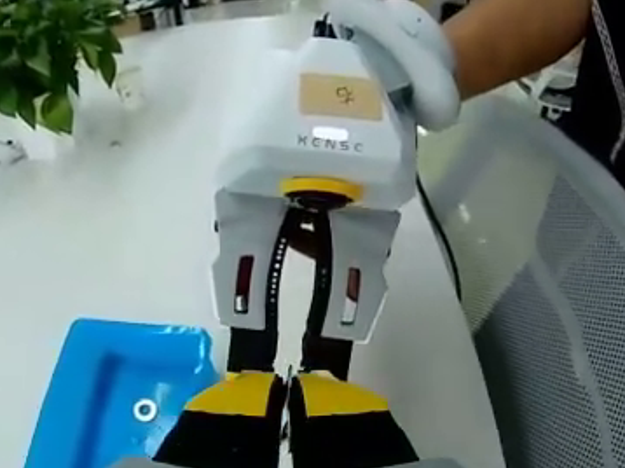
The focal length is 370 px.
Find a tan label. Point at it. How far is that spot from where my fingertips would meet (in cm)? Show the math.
Where the fingertips would meet: at (294, 380), depth ~ 11.6 cm
Tan label: at (323, 93), depth ~ 10.8 cm
Forward = object depth - fingertip depth = 10.8 - 11.6 = -0.8 cm
Right of the fingertips ~ 0.8 cm
Down from the fingertips ~ -9.3 cm
Distance = sqrt(forward**2 + right**2 + down**2) = sqrt((-0.8)**2 + 0.8**2 + (-9.3)**2) = 9.4 cm
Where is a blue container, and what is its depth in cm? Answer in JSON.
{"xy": [126, 379], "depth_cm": 26.9}
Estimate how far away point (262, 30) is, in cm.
129.2
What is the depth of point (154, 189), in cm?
49.3
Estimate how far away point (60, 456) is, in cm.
18.9
